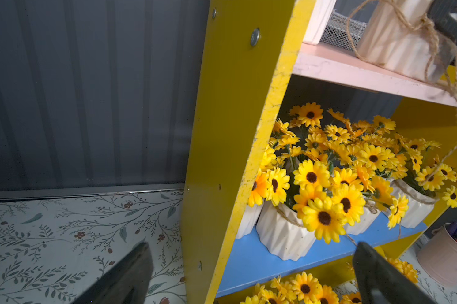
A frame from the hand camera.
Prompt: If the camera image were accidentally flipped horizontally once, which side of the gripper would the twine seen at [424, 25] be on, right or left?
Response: left

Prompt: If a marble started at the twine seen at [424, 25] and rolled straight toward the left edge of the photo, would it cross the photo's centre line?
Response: yes

